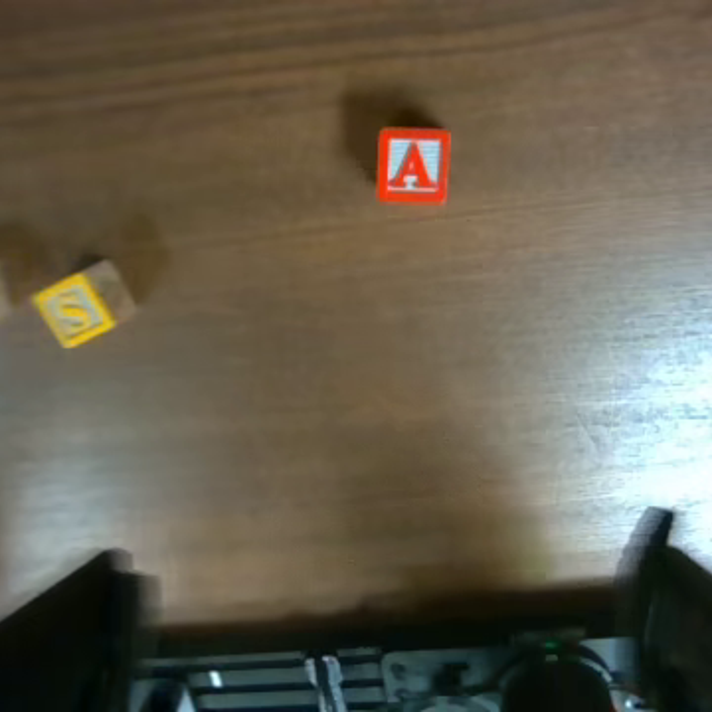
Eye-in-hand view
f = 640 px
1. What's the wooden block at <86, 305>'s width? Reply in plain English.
To grasp the wooden block at <86, 305>, the gripper must open about 4.2 centimeters.
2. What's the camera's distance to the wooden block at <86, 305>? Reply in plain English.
In this image, the depth of the wooden block at <86, 305> is roughly 32.1 centimeters.
